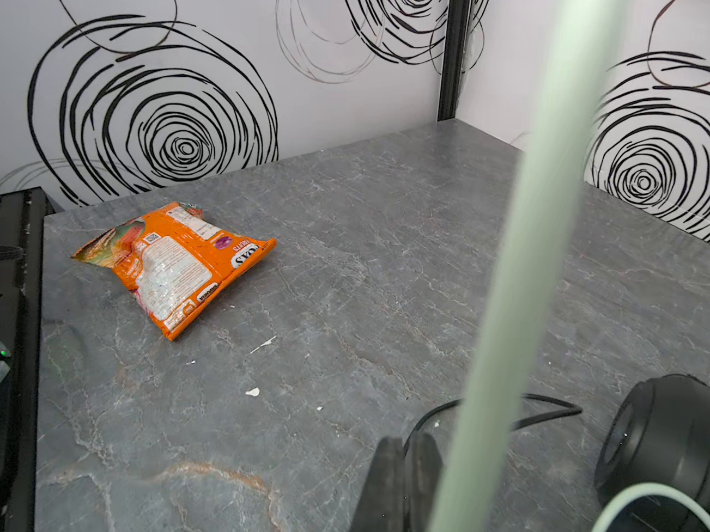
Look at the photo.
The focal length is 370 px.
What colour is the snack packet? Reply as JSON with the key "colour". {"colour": "orange"}
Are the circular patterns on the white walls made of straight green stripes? No, the circular patterns are made of curved, mostly black lines.
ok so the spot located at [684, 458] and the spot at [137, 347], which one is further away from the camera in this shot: spot at [137, 347]
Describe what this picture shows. A crumpled snack packet lies on a grey marbled surface in front of white walls with swirling circle patterns, with a blurry pale green strip in the foreground and a dark rounded object at the lower right.
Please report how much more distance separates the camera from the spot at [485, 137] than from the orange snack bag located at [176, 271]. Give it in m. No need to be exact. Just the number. 0.32
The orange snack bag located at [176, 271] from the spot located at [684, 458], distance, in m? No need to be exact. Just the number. 0.40
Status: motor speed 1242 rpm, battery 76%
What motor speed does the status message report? The reported motor speed is 1242 rpm.
